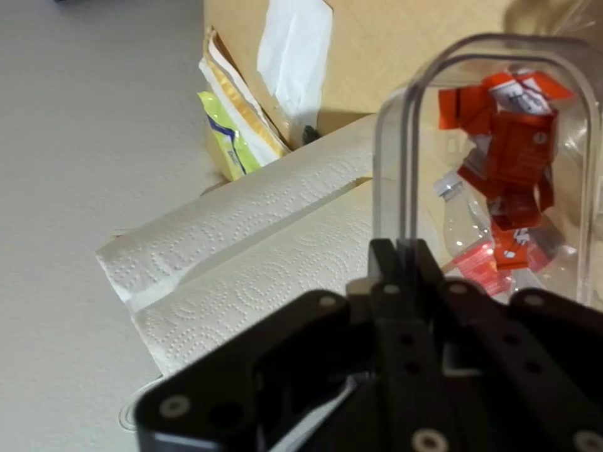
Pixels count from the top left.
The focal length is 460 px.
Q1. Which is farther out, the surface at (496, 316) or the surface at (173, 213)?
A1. the surface at (173, 213)

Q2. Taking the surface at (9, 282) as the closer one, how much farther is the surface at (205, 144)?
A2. 0.156 m

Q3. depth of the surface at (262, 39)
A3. 0.557 m

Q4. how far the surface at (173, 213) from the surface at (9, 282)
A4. 0.628 m

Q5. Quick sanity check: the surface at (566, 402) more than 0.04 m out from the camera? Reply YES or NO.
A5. YES

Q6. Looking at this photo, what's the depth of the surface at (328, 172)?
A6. 0.362 m

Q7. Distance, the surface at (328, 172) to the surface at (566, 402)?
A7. 0.297 m

